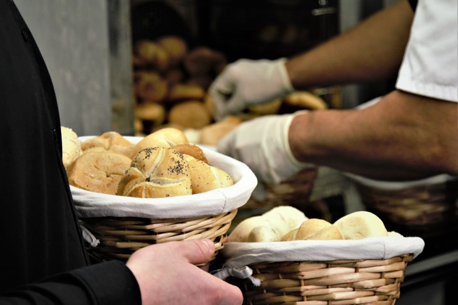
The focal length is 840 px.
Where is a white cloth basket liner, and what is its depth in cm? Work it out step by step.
Location: (173, 203)
Opposite edges: (76, 208), (256, 183)
Size in the image = sqrt((256 - 76)^2 + (208 - 183)^2) = 182 px
Physical size ≈ 23.9 cm
Distance = focal length * physical size / size in the image = 840 * 23.9 / 182 = 110.3 cm
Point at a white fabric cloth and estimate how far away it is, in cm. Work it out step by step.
Location: (311, 252)
Opposite edges: (214, 274), (423, 244)
Size in the image = sqrt((423 - 214)^2 + (274 - 244)^2) = 211 px
Physical size ≈ 29.0 cm
Distance = focal length * physical size / size in the image = 840 * 29.0 / 211 = 115.5 cm
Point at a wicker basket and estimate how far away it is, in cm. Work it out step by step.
Location: (161, 214)
Opposite edges: (83, 231), (250, 194)
Size in the image = sqrt((250 - 83)^2 + (231 - 194)^2) = 171 px
Physical size ≈ 22.7 cm
Distance = focal length * physical size / size in the image = 840 * 22.7 / 171 = 111.5 cm
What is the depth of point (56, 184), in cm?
107.1
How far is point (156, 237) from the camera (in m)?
1.103
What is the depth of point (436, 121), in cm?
170.7
